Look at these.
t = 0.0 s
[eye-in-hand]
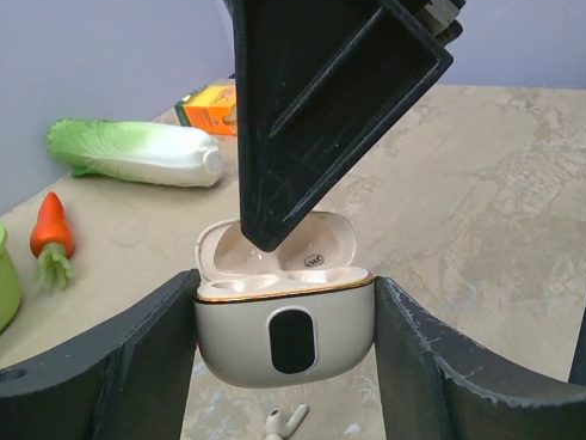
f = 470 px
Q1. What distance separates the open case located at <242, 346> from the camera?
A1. Looks like 12.8 centimetres.

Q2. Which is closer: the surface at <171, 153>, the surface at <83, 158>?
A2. It's the surface at <171, 153>.

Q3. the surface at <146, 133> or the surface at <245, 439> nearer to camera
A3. The surface at <245, 439> sits closer.

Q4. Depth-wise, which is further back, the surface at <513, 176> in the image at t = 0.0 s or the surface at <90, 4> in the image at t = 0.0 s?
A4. Probably the surface at <90, 4> in the image at t = 0.0 s.

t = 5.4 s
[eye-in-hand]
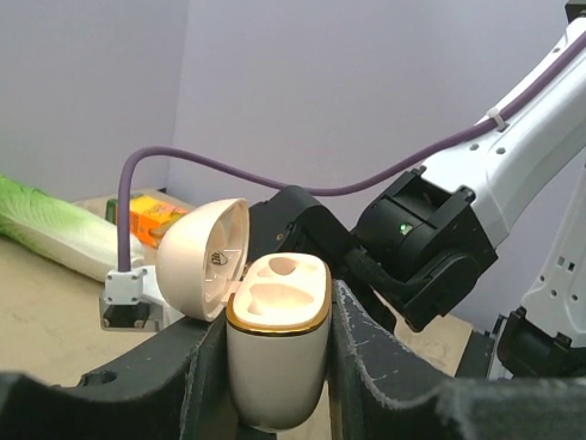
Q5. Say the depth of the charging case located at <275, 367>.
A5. The depth is 10.1 centimetres.

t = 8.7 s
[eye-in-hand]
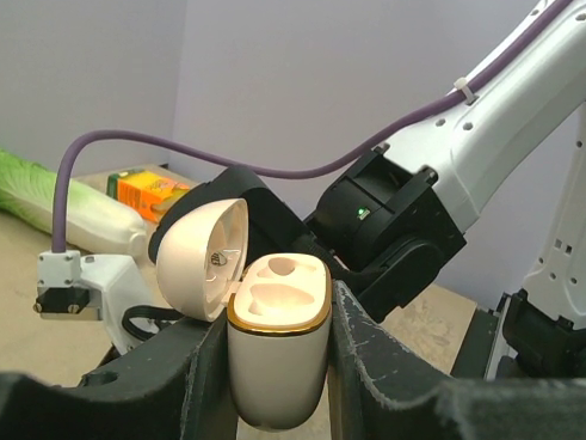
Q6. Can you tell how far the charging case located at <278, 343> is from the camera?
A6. The camera is 10.0 centimetres from the charging case located at <278, 343>.

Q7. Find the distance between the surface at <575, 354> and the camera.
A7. The surface at <575, 354> sits about 39.9 centimetres away.

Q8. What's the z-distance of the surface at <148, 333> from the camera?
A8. 29.3 centimetres.

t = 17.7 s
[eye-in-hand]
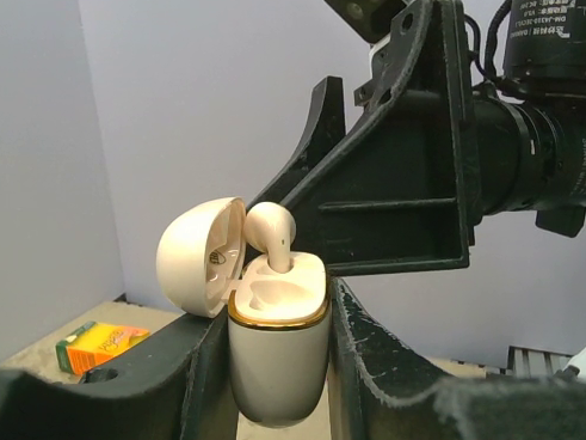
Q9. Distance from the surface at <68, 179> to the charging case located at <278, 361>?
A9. roughly 81.7 centimetres

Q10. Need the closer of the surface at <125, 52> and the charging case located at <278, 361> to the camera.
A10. The charging case located at <278, 361>, I think.

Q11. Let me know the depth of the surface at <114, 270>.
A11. Roughly 93.9 centimetres from the viewpoint.

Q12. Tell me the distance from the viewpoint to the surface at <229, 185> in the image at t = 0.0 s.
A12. 57.6 centimetres or so.

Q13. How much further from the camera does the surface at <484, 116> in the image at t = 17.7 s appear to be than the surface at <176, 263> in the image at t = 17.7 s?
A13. 9.1 centimetres, approximately.

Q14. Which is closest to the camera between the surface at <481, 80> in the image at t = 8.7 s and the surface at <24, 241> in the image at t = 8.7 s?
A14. The surface at <481, 80> in the image at t = 8.7 s, I think.

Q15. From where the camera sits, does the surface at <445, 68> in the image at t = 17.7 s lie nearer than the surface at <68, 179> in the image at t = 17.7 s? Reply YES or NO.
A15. YES

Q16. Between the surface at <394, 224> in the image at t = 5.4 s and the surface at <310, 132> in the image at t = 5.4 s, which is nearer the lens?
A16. the surface at <394, 224> in the image at t = 5.4 s

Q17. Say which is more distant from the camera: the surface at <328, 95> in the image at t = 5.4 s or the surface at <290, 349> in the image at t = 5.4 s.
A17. The surface at <328, 95> in the image at t = 5.4 s, it's more distant.

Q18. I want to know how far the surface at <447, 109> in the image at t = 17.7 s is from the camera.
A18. The depth is 16.4 centimetres.

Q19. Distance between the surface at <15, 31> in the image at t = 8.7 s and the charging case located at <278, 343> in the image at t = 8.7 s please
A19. About 75.0 centimetres.

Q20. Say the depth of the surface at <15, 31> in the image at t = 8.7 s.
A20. 66.8 centimetres from the camera.

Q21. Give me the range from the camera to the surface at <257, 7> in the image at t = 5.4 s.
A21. It's about 85.8 centimetres away.

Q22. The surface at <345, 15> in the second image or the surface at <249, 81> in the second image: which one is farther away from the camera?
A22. The surface at <249, 81> in the second image.

